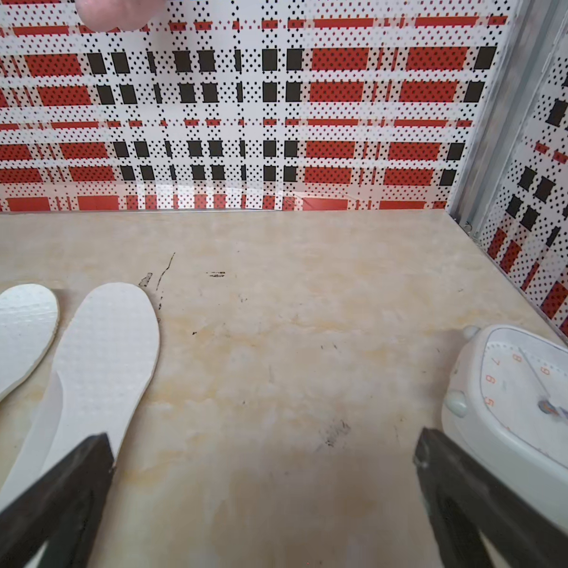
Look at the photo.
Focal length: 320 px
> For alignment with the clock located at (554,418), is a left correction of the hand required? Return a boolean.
False
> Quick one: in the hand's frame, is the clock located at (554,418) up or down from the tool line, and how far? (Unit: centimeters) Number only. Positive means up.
-4.9
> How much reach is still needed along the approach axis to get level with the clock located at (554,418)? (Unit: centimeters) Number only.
5.8
